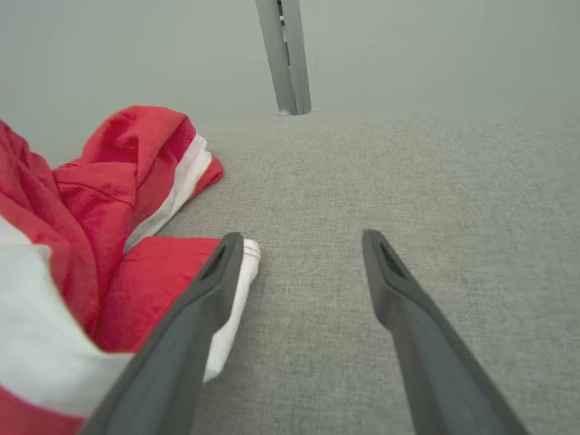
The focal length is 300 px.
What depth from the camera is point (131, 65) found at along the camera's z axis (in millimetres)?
646

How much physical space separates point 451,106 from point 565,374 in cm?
25.8

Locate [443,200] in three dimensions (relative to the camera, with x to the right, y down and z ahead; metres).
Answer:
(0.101, -0.011, 0.195)

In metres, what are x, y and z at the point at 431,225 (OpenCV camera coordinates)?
(0.086, 0.005, 0.181)

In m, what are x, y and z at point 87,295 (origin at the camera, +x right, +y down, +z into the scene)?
(-0.090, 0.035, 0.131)

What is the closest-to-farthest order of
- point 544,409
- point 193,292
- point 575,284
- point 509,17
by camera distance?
1. point 193,292
2. point 544,409
3. point 575,284
4. point 509,17

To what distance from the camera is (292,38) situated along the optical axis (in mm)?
554

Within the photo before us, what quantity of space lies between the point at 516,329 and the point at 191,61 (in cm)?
69.2

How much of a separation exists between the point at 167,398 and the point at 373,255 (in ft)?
0.22

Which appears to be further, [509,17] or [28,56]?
[28,56]

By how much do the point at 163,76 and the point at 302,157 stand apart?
55.5 cm

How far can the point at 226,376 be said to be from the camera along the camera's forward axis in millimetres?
138

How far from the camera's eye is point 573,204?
17.8cm

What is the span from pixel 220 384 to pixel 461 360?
4.35 inches

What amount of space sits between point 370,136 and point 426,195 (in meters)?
0.09

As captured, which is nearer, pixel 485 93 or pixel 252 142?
pixel 252 142

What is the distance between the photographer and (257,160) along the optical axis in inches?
10.47

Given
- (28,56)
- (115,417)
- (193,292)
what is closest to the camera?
(115,417)

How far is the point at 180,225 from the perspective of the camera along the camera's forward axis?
0.21m

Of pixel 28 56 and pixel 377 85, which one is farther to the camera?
pixel 28 56

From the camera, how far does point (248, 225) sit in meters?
0.20

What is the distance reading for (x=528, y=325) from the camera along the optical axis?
133 millimetres

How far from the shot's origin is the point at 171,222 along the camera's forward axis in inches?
8.61
